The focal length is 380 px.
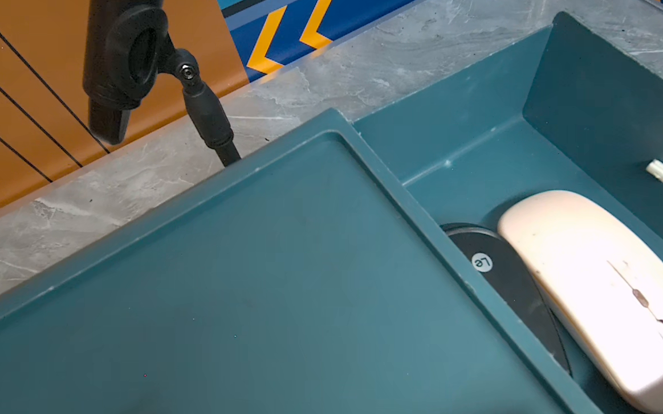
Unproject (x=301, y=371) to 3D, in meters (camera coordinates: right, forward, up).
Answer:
(-0.008, 0.112, -0.046)

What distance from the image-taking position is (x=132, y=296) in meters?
0.135

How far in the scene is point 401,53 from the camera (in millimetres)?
533

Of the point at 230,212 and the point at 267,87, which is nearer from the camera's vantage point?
the point at 230,212

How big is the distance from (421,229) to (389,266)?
16 millimetres

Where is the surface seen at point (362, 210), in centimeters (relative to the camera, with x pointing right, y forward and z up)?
(1.2, 13.9, -0.2)

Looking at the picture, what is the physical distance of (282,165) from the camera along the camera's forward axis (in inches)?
6.07

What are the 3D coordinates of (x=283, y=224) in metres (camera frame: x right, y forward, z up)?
(-0.017, 0.141, -0.006)

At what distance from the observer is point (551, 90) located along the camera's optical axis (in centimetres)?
22.6

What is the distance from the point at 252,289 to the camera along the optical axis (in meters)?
0.130

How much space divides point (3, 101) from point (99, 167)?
9.8cm

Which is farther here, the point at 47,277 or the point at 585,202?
the point at 585,202

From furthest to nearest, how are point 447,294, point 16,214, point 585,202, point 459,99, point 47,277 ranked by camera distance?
1. point 16,214
2. point 459,99
3. point 585,202
4. point 47,277
5. point 447,294

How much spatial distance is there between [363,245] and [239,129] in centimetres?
40.3

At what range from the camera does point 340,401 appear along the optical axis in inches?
4.14

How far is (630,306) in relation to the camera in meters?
0.149

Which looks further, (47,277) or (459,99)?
(459,99)

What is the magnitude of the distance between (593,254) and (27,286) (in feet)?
0.739

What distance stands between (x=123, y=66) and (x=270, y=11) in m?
0.332

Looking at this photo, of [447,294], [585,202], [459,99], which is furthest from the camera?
[459,99]

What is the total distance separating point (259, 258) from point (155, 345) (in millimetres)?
40

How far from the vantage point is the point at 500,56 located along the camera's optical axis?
0.207 meters

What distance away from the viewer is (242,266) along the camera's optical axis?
0.442 feet
